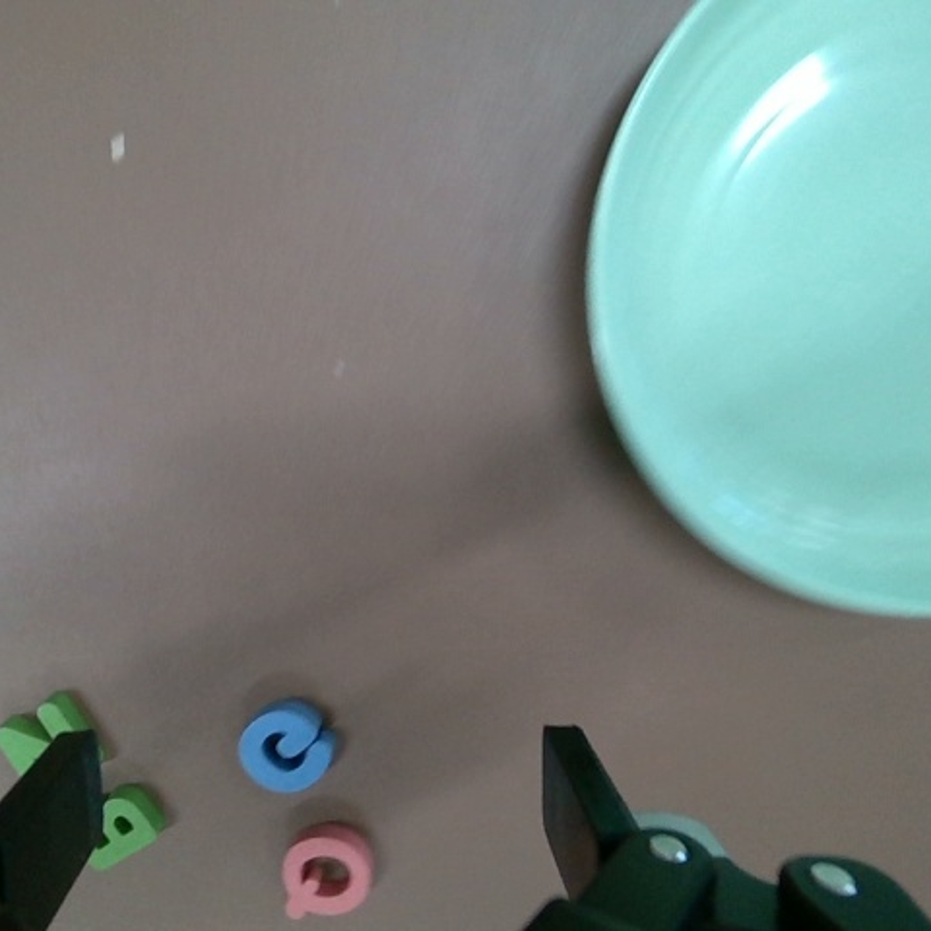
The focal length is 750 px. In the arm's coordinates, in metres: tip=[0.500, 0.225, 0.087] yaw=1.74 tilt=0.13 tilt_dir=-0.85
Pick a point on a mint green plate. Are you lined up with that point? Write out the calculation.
Mint green plate: at (790, 227)
Going straight down, the gripper lands at: (366, 594)
Gap right in the image: about 0.127 m
Gap up in the image: about 0.116 m
Image right, in the arm's axes = (cos(yaw), sin(yaw)) = (cos(1.74), sin(1.74)) = (-0.168, 0.986)
Image up, in the arm's axes = (-sin(yaw), cos(yaw)) = (-0.986, -0.168)
Move = gap right * image right + gap up * image up = 0.127 * (-0.168, 0.986) + 0.116 * (-0.986, -0.168) = (-0.136, 0.106) m
Goal = tip + move = (0.500, 0.225) + (-0.136, 0.106) = (0.364, 0.331) m
Distance to move = sqrt((-0.136)^2 + 0.106^2) = 0.172 m
Lined up (within 0.02 m)? 0.172 >= 0.02, so no
